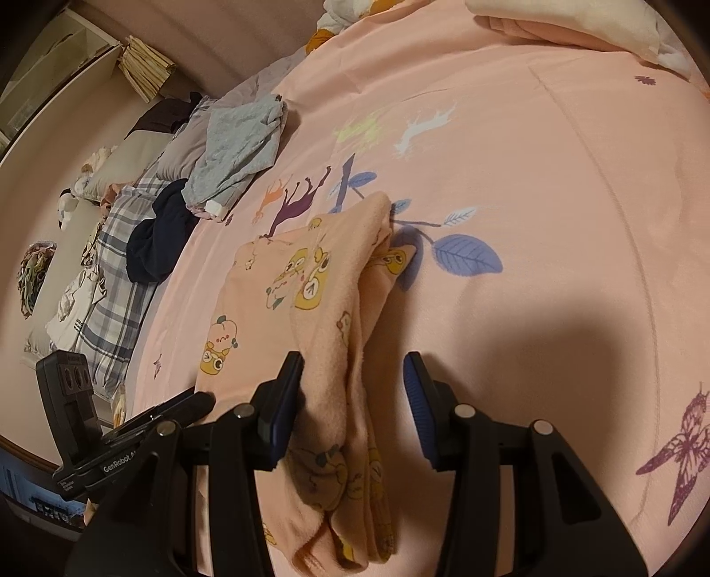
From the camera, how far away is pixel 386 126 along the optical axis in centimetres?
25.1

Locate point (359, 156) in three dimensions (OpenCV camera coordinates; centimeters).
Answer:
(0.2, -13.5, 25.1)

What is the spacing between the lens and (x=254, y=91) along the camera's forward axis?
81.3 centimetres

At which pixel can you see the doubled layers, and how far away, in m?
(337, 355), 0.107 m

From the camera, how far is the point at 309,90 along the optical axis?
38.4 centimetres

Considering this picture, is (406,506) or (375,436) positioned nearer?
(406,506)

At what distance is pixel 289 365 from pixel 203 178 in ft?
1.761

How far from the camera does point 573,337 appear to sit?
8.7cm

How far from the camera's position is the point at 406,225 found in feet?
0.559

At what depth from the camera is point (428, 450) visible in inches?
2.80

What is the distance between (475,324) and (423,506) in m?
0.089

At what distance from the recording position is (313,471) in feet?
0.286

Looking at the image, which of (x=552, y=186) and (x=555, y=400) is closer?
(x=555, y=400)

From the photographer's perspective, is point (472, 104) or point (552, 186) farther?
point (472, 104)

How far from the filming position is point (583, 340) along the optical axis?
83mm

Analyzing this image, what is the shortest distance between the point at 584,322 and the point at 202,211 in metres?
0.640

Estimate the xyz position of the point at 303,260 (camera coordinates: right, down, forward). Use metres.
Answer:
(-0.035, -0.020, 0.177)

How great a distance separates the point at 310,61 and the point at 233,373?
0.518 m
